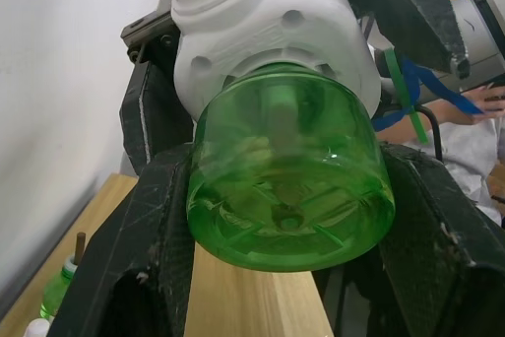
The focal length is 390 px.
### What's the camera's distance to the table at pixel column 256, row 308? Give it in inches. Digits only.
14.5

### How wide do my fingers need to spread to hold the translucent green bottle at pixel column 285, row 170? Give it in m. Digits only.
0.042

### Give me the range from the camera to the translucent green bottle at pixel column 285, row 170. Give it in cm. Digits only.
7.9

